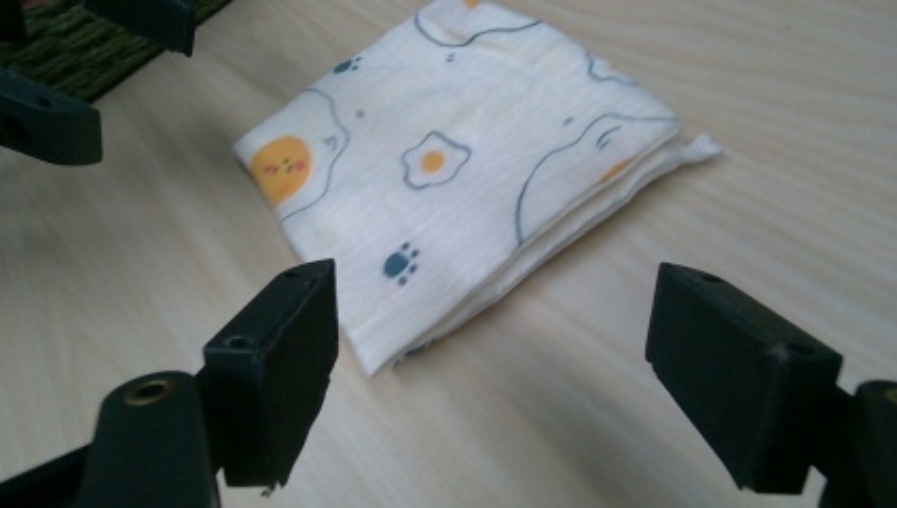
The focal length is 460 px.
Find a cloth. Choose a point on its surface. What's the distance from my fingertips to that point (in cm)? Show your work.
Where the fingertips would meet: at (484, 280), depth ≈ 11.2 cm
Cloth: at (472, 142), depth ≈ 19.5 cm
Ahead = object depth − fingertip depth = 19.5 − 11.2 = 8.3 cm
Right of the fingertips ≈ 0.2 cm
Down from the fingertips ≈ -5.4 cm
Total distance = √(ahead² + right² + down²) = √(8.3² + 0.2² + (-5.4)²) = 9.9 cm
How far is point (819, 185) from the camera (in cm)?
16.6
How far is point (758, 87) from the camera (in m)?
0.19
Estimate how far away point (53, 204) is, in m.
0.26
